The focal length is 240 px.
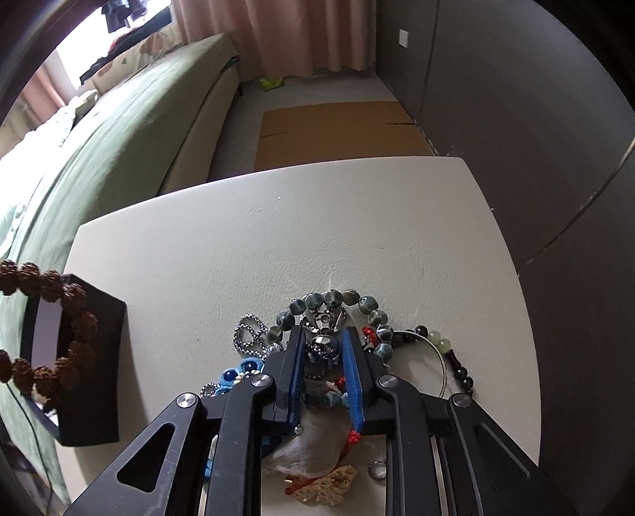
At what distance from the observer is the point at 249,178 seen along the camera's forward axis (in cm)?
18.2

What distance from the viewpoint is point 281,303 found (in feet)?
0.454

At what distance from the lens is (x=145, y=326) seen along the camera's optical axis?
139mm

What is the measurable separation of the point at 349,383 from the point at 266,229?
0.372 ft

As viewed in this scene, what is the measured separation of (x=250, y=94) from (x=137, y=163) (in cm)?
113.5

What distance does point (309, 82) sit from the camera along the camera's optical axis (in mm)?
1110

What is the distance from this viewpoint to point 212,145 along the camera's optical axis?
71.3 centimetres

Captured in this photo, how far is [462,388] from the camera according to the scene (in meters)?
0.106

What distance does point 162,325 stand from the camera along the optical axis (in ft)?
0.455

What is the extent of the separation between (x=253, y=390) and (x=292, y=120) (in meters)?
1.123

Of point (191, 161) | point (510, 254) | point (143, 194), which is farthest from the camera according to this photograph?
point (191, 161)

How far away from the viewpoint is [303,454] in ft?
0.281

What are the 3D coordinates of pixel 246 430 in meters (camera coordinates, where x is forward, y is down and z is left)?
(0.056, 0.043, 0.021)

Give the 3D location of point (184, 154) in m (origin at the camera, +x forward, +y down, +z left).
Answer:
(0.517, -0.314, 0.360)

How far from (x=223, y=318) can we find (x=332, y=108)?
1.147 metres

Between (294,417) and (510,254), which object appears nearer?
(294,417)

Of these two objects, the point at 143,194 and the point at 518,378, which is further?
the point at 143,194

